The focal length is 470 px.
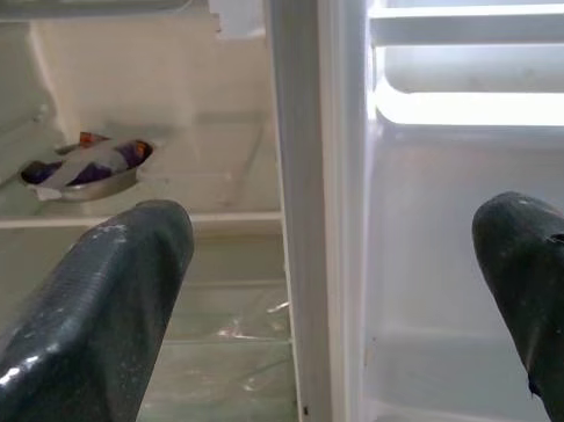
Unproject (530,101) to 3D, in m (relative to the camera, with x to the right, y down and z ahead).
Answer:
(0.108, -0.048, 0.196)

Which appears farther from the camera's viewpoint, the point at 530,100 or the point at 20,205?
the point at 20,205

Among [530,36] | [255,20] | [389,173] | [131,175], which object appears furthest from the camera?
[131,175]

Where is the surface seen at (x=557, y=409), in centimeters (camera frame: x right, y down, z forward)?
(4.5, 3.2, 7.4)

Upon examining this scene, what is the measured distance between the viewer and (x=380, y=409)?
0.322 metres

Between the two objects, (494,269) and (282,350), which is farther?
(282,350)

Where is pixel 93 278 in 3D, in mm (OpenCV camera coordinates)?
(-26, 9, 66)

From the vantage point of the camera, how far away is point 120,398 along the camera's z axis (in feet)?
0.231

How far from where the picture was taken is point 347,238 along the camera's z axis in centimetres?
23.1

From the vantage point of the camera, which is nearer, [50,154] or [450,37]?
[450,37]

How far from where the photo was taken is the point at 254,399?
639 mm

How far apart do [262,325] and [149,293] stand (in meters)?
0.543

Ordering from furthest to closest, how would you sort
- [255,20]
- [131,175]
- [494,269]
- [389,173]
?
[131,175], [255,20], [389,173], [494,269]

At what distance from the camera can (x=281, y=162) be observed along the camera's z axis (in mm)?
301

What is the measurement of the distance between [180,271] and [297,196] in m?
0.225

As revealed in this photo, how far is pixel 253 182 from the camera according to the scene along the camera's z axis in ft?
1.626

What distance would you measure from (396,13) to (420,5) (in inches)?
1.89

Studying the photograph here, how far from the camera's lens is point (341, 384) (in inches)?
11.22

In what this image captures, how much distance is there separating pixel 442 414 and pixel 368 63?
0.776 feet

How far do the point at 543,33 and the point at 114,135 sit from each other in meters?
0.650

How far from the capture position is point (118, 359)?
69 millimetres

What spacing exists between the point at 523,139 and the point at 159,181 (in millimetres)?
388

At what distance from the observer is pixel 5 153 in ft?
2.041
